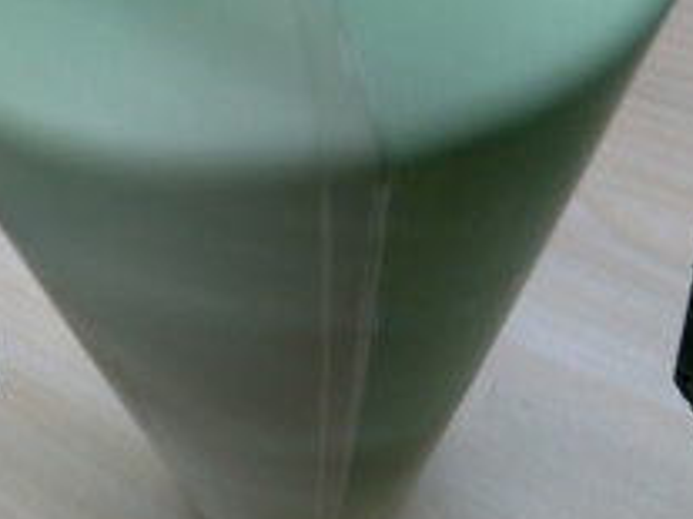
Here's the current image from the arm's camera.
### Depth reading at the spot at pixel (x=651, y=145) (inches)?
11.0 in

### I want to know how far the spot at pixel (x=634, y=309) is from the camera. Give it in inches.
9.7 in

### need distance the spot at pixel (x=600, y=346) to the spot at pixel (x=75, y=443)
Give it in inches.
6.5 in

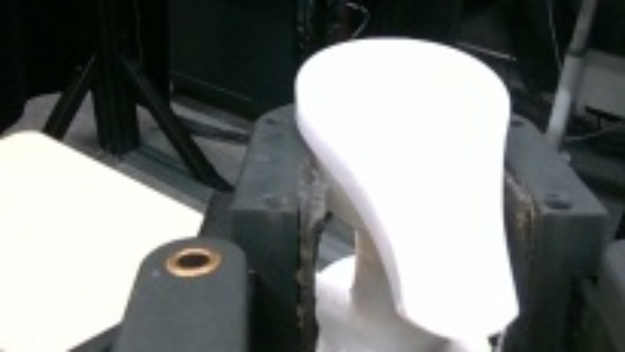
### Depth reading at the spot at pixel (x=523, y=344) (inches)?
3.2 in

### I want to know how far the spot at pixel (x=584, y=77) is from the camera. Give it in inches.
61.7 in

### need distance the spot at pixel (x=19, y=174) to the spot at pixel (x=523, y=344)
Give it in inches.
26.2 in

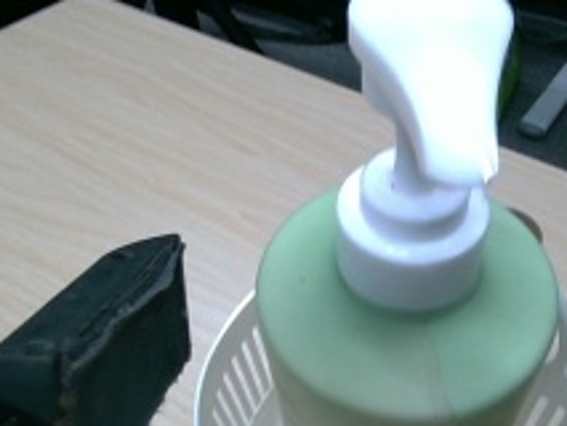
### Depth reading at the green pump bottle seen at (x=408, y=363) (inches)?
5.0 in

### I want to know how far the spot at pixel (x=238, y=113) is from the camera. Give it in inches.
20.2 in

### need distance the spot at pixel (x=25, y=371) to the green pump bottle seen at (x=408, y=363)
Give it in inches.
3.4 in

